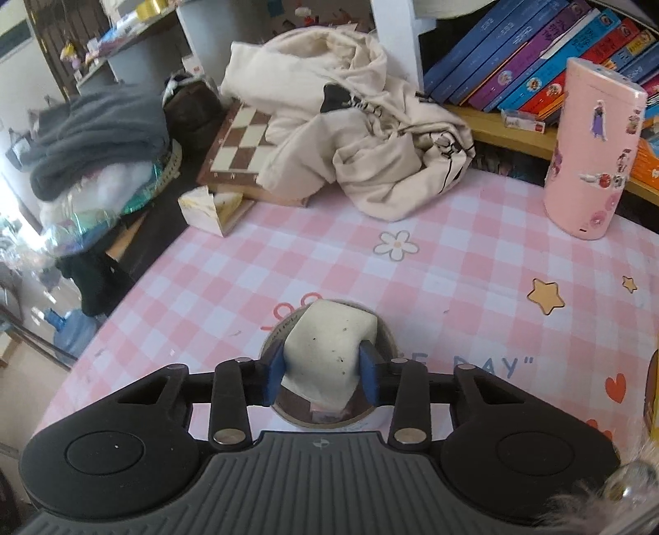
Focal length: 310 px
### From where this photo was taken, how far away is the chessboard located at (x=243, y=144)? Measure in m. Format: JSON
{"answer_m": 0.334}

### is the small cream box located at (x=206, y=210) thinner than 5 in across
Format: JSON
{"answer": true}

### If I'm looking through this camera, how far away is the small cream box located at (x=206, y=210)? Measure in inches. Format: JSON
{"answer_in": 12.6}

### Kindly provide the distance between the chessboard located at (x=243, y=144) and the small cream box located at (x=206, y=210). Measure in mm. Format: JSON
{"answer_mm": 91}

